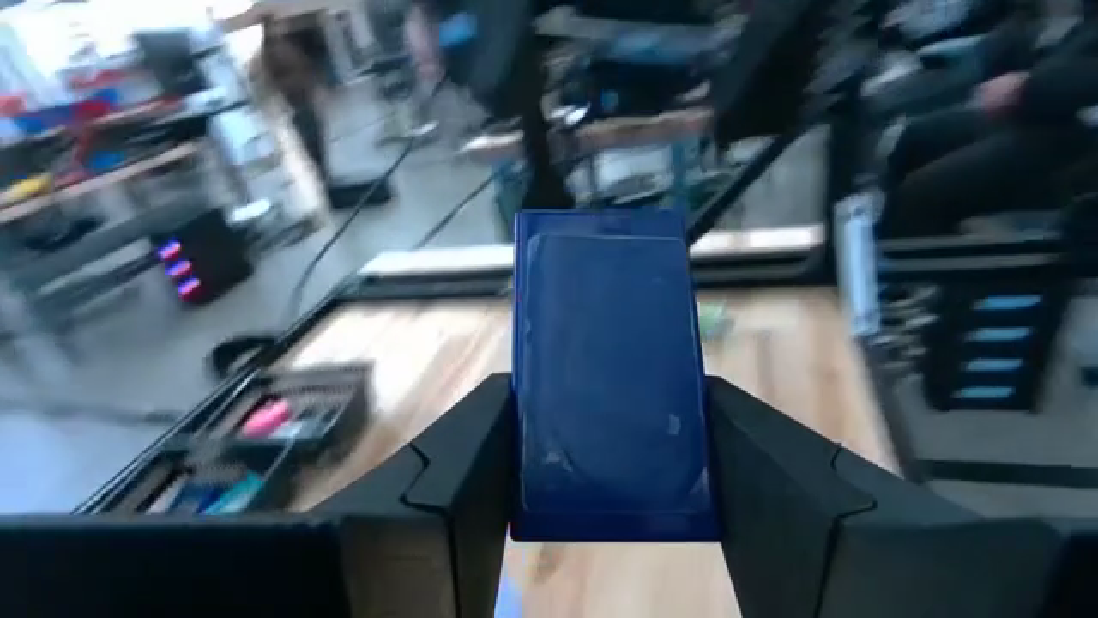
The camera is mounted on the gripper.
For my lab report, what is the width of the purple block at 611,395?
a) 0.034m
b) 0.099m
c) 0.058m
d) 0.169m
a) 0.034m
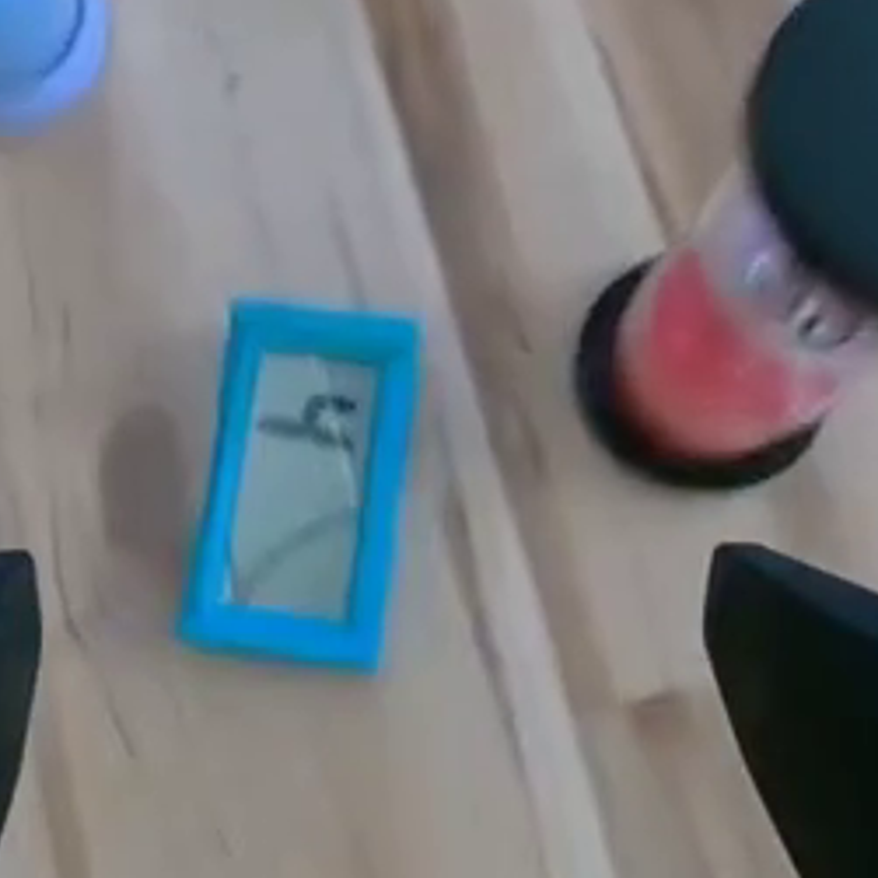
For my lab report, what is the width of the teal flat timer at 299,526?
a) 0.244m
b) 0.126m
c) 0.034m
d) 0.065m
c) 0.034m
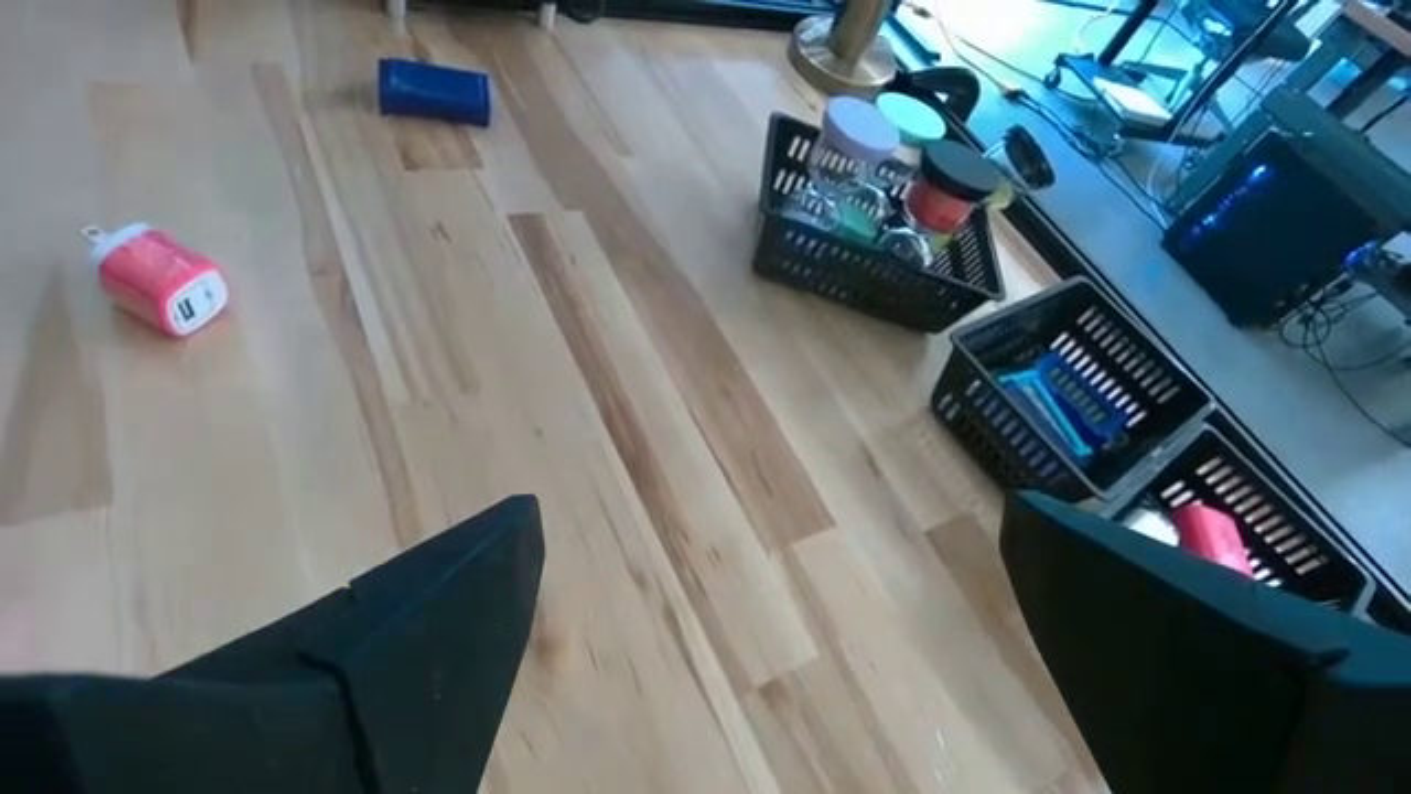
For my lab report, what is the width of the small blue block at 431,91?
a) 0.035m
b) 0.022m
a) 0.035m
